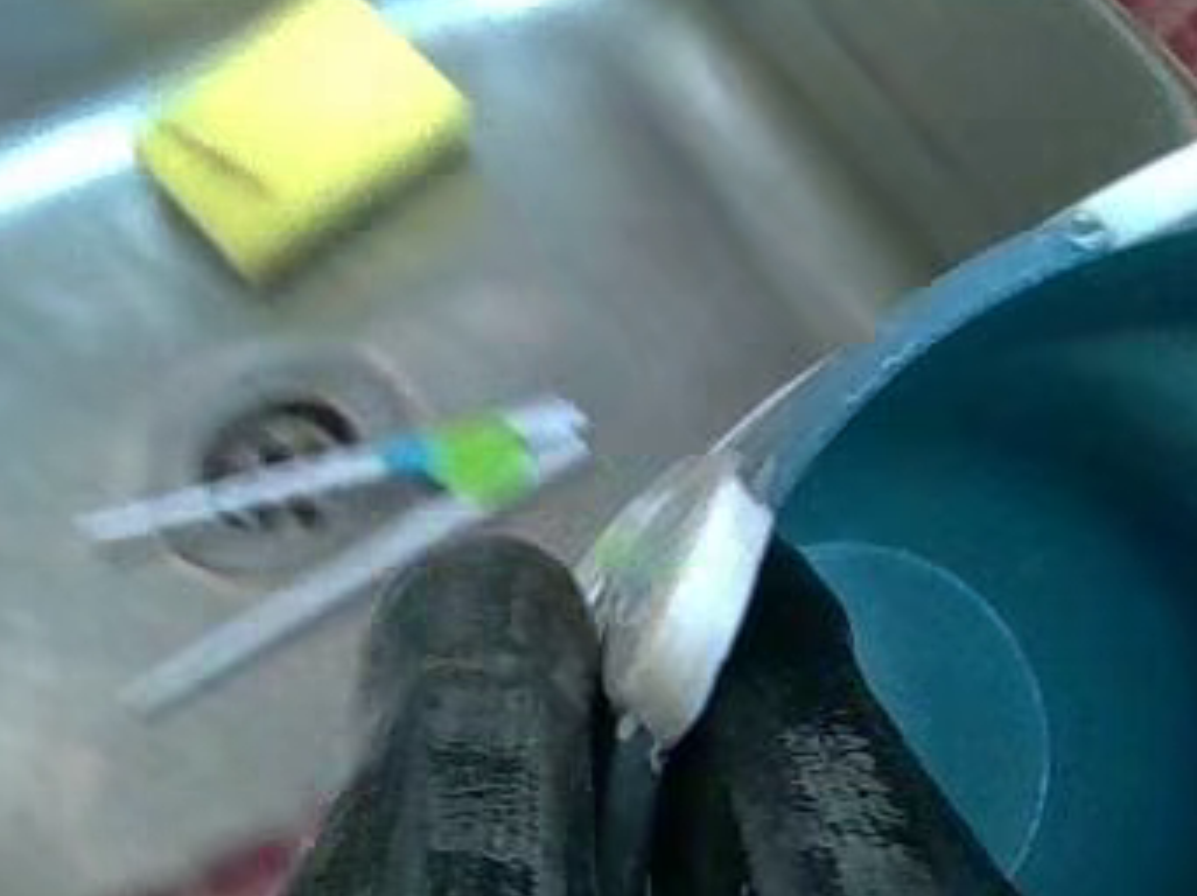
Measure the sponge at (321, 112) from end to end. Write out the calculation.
True size ≈ 9.1 cm
Opposite edges: (192, 220), (405, 43)
Apparent size = √((405 - 192)² + (220 - 43)²) = 277 px
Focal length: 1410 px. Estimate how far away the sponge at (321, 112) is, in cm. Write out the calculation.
Depth = focal length × true size / apparent size = 1410 × 9.1 / 277 = 46.3 cm
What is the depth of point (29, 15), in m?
0.440
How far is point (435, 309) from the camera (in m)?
0.455
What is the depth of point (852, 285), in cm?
42.5
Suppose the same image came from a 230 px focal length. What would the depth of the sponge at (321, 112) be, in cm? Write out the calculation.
Depth = focal length × true size / apparent size = 230 × 9.1 / 277 = 7.6 cm
